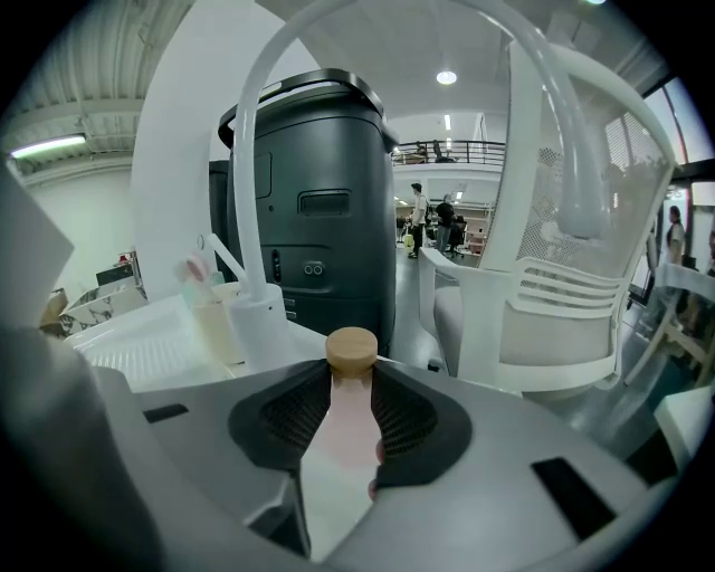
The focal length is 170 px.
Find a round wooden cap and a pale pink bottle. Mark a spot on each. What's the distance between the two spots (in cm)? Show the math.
Round wooden cap: at (351, 350), depth ≈ 10.1 cm
Pale pink bottle: at (342, 436), depth ≈ 10.7 cm
Offset in the image plane ≈ 8.1 cm
Depth offset = 10.7 - 10.1 = 0.6 cm
Straight-line distance = sqrt(offset in the image plane^2 + depth offset^2) = sqrt(8.1^2 + 0.6^2) = 8.1 cm
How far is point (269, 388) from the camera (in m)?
0.064
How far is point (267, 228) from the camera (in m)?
0.411
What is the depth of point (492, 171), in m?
3.294
